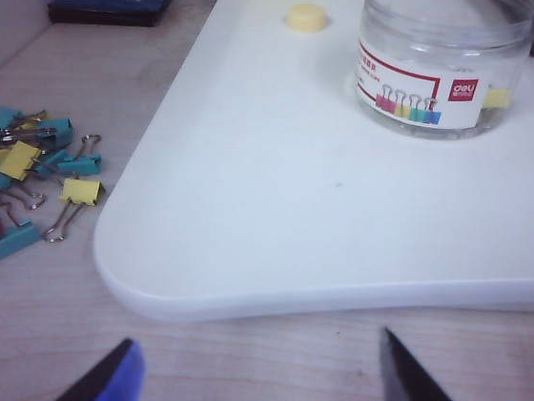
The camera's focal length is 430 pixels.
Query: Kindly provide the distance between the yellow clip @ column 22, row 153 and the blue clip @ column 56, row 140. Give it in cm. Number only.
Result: 3.0
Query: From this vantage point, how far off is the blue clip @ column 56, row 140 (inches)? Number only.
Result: 13.2
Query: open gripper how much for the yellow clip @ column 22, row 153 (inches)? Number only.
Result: 0.8
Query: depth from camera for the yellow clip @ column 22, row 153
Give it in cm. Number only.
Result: 30.8
